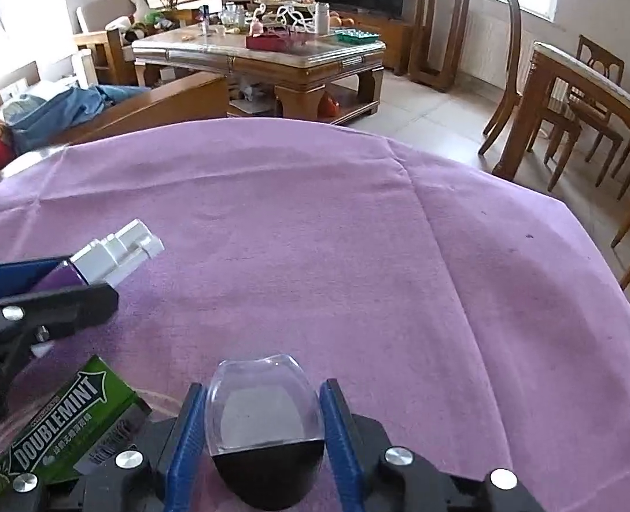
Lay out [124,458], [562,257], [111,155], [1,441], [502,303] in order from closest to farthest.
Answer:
[124,458], [1,441], [502,303], [562,257], [111,155]

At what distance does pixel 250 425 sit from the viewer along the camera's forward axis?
0.10m

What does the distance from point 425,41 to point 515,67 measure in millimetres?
1291

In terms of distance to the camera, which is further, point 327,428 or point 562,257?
point 562,257

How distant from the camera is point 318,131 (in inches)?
9.93

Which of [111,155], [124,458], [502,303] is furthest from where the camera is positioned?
[111,155]

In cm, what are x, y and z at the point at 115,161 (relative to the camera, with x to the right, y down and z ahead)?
(-13.8, -7.2, 22.0)

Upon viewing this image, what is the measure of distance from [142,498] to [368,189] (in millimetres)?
188

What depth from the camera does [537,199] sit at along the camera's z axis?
0.23 meters

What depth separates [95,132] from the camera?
2.049 feet

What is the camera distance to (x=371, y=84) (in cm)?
187.3

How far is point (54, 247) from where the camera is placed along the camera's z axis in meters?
0.16

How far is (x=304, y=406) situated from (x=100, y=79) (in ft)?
10.06

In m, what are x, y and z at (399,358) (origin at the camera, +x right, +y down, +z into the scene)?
(0.034, 0.039, 0.133)

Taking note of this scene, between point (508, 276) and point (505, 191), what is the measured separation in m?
0.08

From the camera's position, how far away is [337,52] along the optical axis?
1456 mm

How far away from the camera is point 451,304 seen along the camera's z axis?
0.15 m

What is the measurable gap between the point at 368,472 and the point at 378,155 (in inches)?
8.02

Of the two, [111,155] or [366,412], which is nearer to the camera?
[366,412]

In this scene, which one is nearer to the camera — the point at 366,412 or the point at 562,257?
the point at 366,412

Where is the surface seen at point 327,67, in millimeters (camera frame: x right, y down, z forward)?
(82, -841, 1432)

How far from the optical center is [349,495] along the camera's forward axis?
0.222ft

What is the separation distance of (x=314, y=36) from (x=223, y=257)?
1.81 metres
